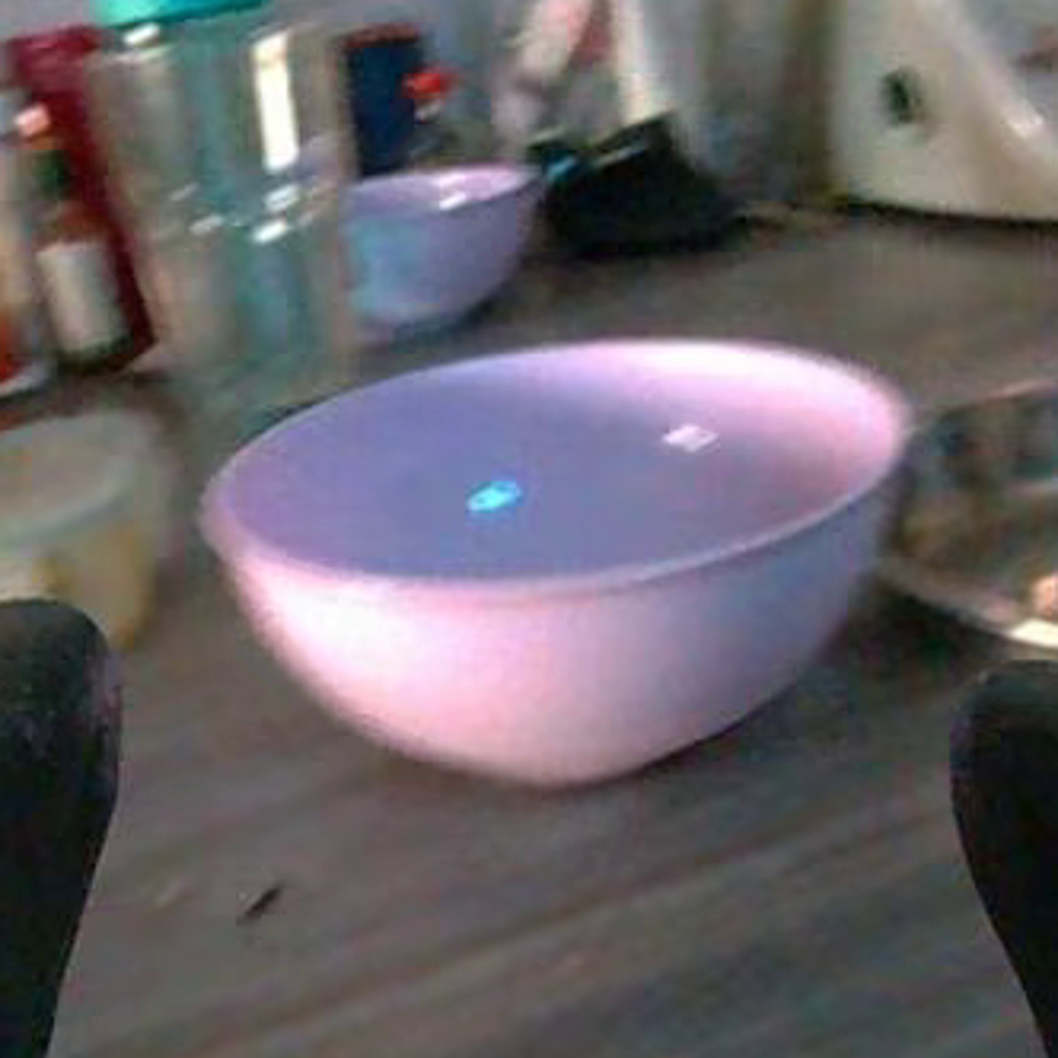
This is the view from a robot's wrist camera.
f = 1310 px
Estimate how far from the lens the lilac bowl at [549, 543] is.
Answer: Depth: 31.9 cm.
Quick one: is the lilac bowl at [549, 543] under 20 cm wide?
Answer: Yep
